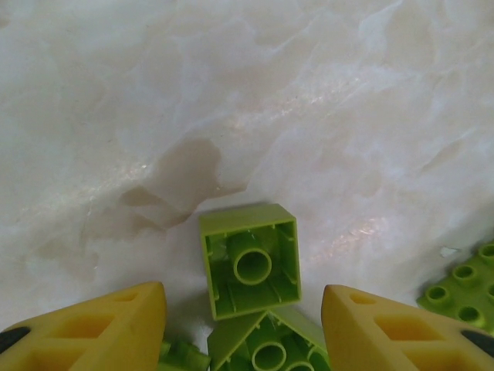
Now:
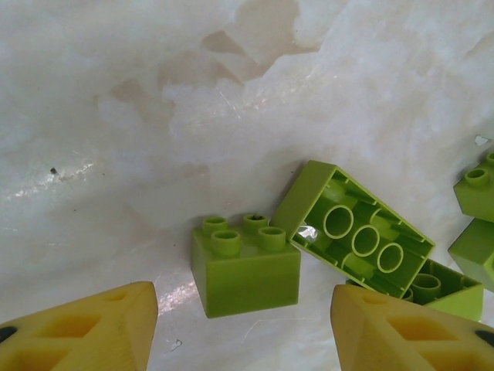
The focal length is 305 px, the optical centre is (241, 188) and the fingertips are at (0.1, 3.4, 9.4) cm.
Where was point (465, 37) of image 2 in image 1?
[419, 153]
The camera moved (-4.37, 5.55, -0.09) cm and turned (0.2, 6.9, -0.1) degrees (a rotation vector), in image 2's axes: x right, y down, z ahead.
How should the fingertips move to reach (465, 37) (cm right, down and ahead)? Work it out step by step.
In image 1: (419, 153)
Lens distortion: small
Corrected for the turn = (419, 153) rotated by (-0.2, -6.9, 0.1) degrees = (373, 156)
Shift in y = 156 - 37 = 119 px
Pixels from centre = 156 - 188 = -32 px
Depth = (focal length * move down - pixels from centre * move ahead) / shift = (305 * 5.55 - (-32) * (-0.09)) / 119 = (1692.75 - 2.88) / 119 = 1689.87 / 119 = 14.2 cm
Right of the camera: about 10.6 cm
Down from the camera: about -7.1 cm
From the fingertips = (right, down, depth) - fingertips = (10.6, -7.1, 14.2) - (0.1, 3.4, 9.4) = (10.5, -10.5, 4.8) cm
Between the fingers? no
